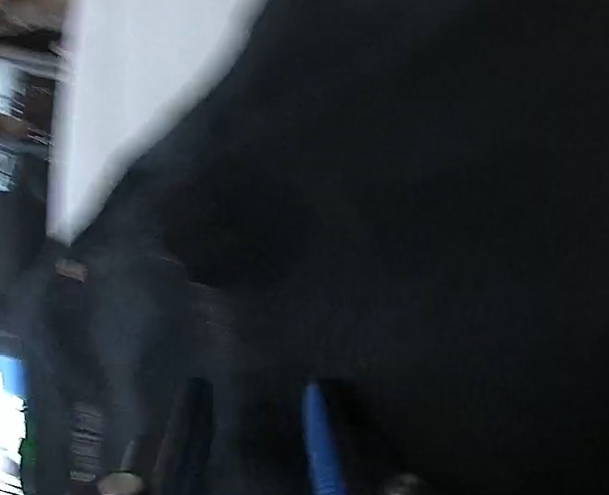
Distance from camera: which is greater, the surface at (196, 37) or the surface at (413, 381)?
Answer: The surface at (196, 37)
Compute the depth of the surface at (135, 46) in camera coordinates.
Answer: Roughly 30.6cm
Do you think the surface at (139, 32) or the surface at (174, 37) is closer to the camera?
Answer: The surface at (174, 37)
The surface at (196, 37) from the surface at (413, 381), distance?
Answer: Roughly 20.3cm
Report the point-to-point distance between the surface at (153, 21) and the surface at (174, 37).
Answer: Roughly 4.4cm
